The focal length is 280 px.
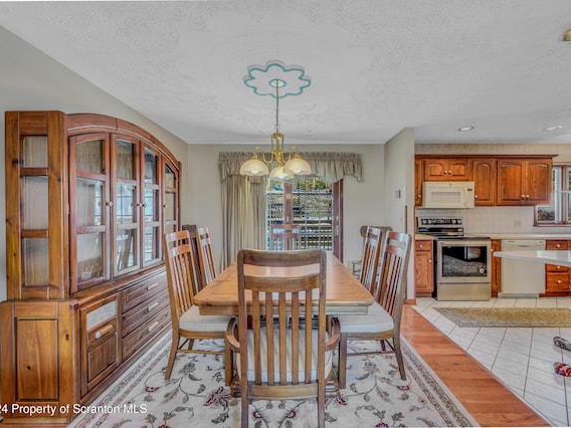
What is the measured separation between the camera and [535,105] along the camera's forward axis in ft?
9.45

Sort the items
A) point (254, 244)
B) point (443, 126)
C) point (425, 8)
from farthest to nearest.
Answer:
point (254, 244)
point (443, 126)
point (425, 8)

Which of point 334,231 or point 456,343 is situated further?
point 334,231

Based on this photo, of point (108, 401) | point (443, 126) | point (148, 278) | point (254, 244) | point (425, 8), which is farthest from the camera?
point (254, 244)

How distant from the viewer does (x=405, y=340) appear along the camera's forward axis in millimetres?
2746

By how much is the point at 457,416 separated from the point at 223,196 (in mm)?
3889

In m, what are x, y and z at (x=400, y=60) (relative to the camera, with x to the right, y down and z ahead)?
(0.83, -1.10, 1.99)

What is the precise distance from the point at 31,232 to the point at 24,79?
997 millimetres

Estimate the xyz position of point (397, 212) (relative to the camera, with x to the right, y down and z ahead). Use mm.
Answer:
(1624, -21, 4011)

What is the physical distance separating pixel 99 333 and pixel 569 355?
3835 mm

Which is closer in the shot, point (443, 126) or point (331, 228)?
point (443, 126)

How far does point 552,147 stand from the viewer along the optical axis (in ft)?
15.1

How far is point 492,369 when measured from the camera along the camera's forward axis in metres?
2.22

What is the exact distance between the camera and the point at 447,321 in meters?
3.23

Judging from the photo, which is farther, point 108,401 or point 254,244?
point 254,244

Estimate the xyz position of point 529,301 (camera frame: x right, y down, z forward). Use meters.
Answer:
(3.47, 1.25, 3.89)

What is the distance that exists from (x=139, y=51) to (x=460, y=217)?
479 centimetres

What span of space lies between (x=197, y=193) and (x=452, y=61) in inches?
151

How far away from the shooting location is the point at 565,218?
458 centimetres

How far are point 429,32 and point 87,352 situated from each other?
2.93 m

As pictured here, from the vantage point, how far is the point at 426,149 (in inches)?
179

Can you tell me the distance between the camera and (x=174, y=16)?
1.56m

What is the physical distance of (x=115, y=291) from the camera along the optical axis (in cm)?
215
